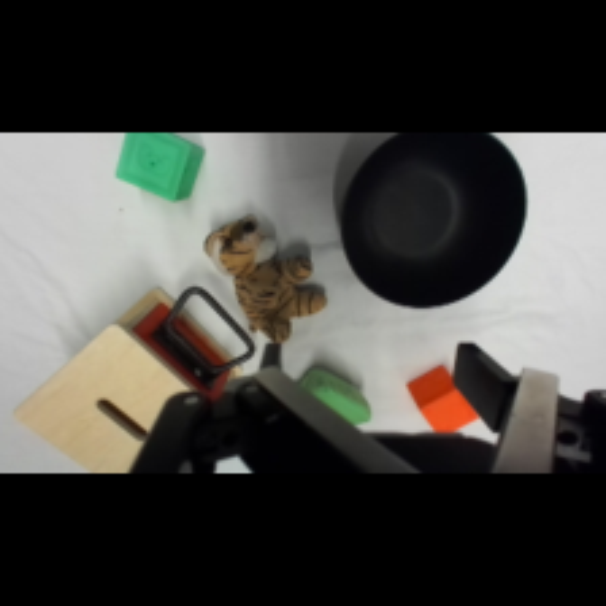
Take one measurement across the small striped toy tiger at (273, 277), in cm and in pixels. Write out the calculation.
Physical size ≈ 13.3 cm
Edge pixels: (240, 220), (297, 318)
Size in the image = √((297 − 240)² + (318 − 220)²) = 113 px
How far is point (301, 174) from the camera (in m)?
0.36
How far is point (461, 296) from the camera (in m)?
0.34
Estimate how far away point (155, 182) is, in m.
0.31
